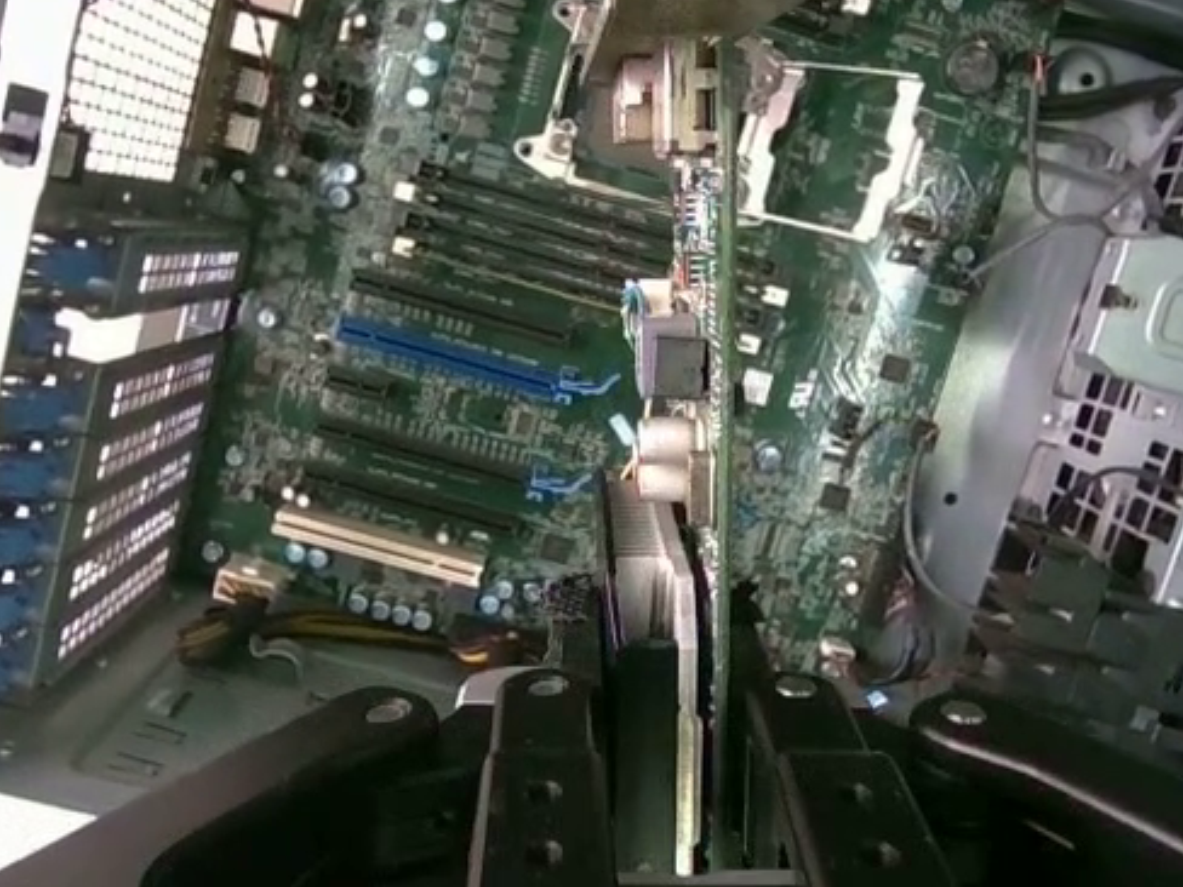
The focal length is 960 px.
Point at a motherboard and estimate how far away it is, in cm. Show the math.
Position in the image: (447, 357)
Endpoints: (205, 153), (951, 357)
Size in the image = √((951 − 205)² + (357 − 153)²) = 773 px
Physical size ≈ 30.6 cm
Depth = focal length × physical size ÷ size in the image = 960 × 30.6 ÷ 773 = 38.0 cm
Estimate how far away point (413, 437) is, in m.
0.389
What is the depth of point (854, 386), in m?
0.391
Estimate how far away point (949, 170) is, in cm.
38.3
